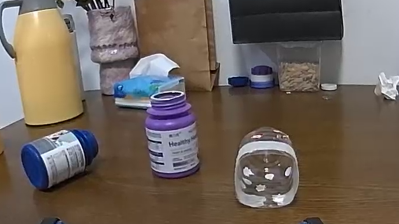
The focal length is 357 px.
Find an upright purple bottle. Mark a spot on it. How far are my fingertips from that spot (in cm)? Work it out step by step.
Where the fingertips would meet: at (185, 222), depth ≈ 12.9 cm
Upright purple bottle: at (170, 135), depth ≈ 41.7 cm
Forward = object depth - fingertip depth = 41.7 - 12.9 = 28.8 cm
Right of the fingertips ≈ -1.5 cm
Down from the fingertips ≈ -2.3 cm
Total distance = √(forward² + right² + down²) = √(28.8² + (-1.5)² + (-2.3)²) = 28.9 cm
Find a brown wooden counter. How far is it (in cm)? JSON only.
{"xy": [390, 205], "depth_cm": 31.6}
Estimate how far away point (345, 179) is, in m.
0.38
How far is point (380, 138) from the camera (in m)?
0.49
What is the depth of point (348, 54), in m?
0.82
